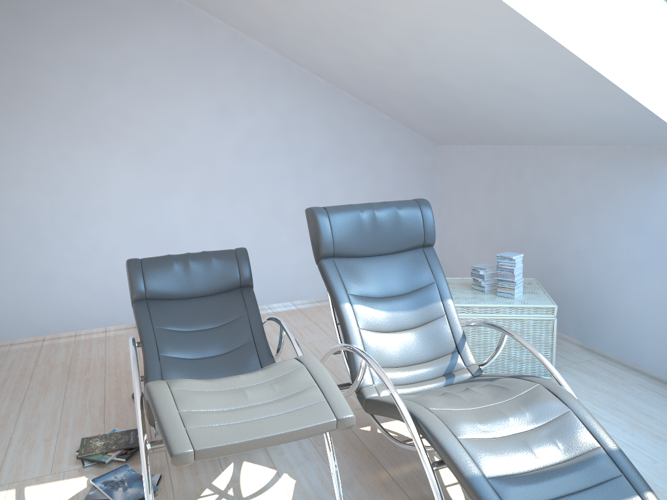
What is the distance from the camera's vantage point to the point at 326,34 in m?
4.21

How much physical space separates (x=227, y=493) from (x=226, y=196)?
311 cm

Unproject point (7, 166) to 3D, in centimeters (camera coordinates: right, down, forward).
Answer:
(-262, -67, 464)

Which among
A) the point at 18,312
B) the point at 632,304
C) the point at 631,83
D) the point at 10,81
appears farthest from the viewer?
the point at 18,312

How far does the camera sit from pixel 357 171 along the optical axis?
5732mm

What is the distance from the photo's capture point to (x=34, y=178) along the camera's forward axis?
4.73 m

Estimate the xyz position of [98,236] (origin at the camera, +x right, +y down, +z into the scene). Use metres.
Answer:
(-2.03, -0.12, 4.98)

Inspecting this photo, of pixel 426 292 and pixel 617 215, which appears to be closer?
pixel 426 292

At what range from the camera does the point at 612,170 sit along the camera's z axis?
394 centimetres

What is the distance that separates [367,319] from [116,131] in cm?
306

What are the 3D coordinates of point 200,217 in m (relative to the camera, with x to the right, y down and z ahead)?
(-1.21, -0.29, 5.26)

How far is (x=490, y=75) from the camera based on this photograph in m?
3.66

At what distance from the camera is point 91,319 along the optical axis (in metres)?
5.07

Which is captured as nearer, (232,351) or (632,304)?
(232,351)

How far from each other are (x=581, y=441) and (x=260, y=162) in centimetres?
388

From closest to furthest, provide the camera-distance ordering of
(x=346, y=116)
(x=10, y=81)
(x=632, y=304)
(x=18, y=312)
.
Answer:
(x=632, y=304)
(x=10, y=81)
(x=18, y=312)
(x=346, y=116)

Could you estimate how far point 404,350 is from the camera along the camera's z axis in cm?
303

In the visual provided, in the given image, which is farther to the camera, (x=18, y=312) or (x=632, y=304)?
(x=18, y=312)

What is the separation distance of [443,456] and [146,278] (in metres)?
2.07

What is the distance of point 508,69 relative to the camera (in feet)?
11.3

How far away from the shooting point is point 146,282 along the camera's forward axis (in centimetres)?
339

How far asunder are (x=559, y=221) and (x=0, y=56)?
4.53 meters

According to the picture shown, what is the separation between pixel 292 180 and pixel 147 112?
1421 millimetres
